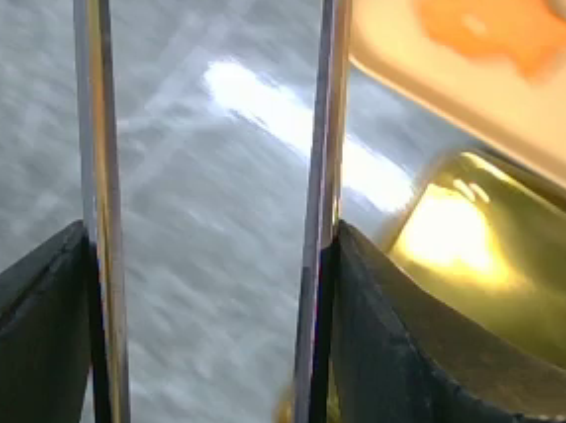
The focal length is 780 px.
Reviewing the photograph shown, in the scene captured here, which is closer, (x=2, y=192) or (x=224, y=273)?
(x=224, y=273)

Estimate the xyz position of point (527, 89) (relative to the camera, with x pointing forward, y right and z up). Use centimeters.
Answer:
(31.4, 9.8, 4.9)

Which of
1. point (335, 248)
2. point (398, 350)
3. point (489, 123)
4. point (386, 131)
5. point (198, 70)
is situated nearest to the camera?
point (398, 350)

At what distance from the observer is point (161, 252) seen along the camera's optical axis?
41.4 cm

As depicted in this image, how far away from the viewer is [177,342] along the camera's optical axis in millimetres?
421

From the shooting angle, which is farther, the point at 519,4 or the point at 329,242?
the point at 519,4

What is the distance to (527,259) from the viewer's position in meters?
0.33

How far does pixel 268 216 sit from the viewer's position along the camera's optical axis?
1.252 feet

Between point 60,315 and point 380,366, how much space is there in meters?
0.05

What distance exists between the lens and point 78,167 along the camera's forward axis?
42.8cm

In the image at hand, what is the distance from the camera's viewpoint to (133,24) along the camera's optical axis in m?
0.39

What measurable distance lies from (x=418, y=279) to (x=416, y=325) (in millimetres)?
261

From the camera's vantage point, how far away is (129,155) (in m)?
0.41

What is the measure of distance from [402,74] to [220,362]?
0.586ft

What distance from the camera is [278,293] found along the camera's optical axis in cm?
38.8

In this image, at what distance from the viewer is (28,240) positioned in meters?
0.46

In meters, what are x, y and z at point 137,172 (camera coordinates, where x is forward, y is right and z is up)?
(0.411, -0.078, 0.021)

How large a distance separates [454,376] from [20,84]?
40.5 cm

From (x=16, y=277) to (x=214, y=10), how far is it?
0.927ft

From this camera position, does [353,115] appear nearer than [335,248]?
No

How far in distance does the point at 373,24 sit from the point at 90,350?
0.778 feet

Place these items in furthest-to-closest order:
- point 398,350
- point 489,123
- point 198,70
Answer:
point 198,70 > point 489,123 > point 398,350

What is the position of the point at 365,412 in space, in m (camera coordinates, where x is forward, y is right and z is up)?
(0.102, 0.010, -0.025)
